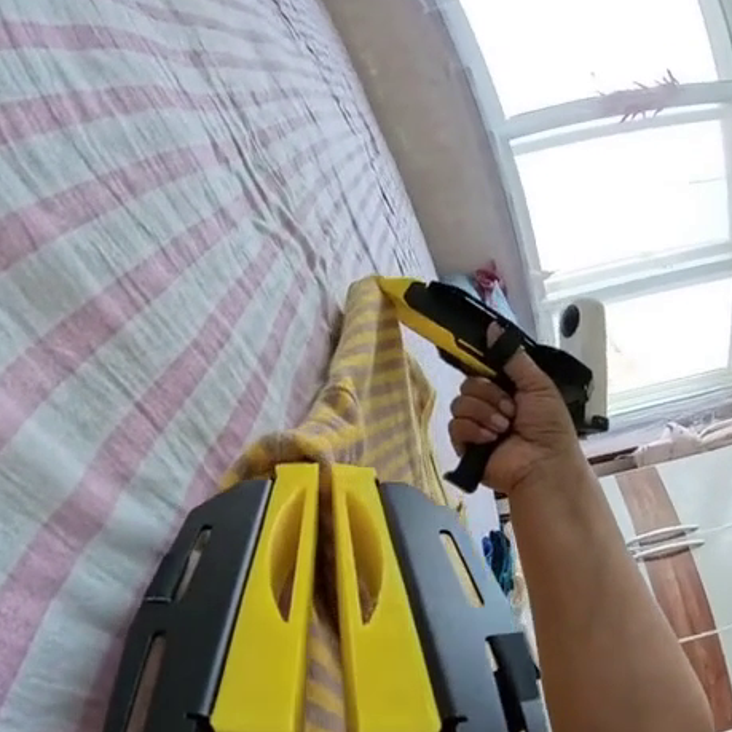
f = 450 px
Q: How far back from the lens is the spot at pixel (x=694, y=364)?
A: 2.494 metres
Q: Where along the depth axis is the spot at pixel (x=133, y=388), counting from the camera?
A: 0.135 metres
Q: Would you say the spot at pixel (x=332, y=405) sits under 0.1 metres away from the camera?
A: no
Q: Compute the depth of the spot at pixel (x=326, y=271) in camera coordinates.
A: 0.400 metres
